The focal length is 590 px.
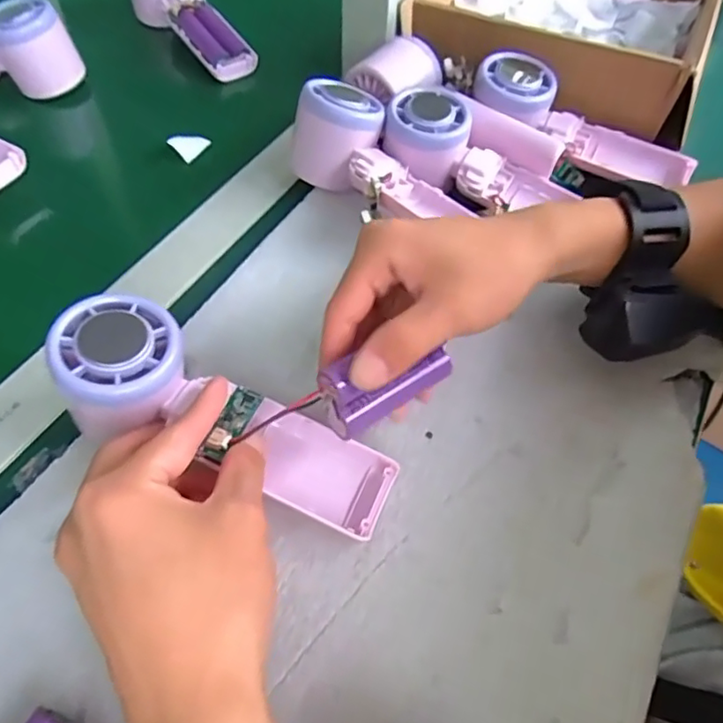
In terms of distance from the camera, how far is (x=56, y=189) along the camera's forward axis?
44.4 centimetres

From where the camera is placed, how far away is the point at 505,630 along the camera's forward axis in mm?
254

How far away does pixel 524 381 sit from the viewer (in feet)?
1.068

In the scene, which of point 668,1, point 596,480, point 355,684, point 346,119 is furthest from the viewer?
point 668,1

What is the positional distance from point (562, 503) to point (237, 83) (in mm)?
425

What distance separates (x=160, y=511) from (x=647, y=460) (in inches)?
9.22

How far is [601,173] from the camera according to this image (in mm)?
415

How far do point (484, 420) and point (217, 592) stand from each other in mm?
167

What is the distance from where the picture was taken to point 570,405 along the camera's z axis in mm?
318

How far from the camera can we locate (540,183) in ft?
1.316

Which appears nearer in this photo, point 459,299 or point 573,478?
point 459,299

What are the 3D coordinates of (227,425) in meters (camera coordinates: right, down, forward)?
(-0.062, 0.030, 0.273)

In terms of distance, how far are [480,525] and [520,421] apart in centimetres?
6.0

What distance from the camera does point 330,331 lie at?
0.268 meters

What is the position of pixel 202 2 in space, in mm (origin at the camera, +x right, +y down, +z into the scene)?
(-137, -310, 508)

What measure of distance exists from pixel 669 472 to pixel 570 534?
6.3 cm

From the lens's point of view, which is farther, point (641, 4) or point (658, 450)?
point (641, 4)

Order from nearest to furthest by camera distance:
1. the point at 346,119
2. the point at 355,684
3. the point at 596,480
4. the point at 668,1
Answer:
the point at 355,684
the point at 596,480
the point at 346,119
the point at 668,1

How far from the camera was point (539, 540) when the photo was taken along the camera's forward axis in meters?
0.277

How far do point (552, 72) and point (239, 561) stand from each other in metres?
0.382

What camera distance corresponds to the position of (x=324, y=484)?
0.283 meters

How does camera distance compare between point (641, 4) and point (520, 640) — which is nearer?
point (520, 640)

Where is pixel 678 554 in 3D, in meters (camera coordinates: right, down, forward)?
(0.144, 0.088, 0.269)
